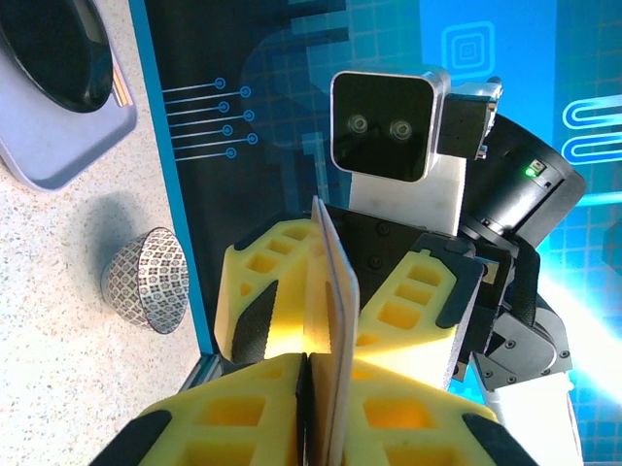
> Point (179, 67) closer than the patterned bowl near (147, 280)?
no
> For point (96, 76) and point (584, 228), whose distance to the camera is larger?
Point (584, 228) is more distant.
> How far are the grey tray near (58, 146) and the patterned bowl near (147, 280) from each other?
Approximately 16.3 centimetres.
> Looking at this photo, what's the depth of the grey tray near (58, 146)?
35.5 centimetres, roughly.
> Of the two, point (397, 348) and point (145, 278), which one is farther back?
Probably point (145, 278).
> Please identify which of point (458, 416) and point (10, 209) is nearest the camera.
Point (458, 416), I think.
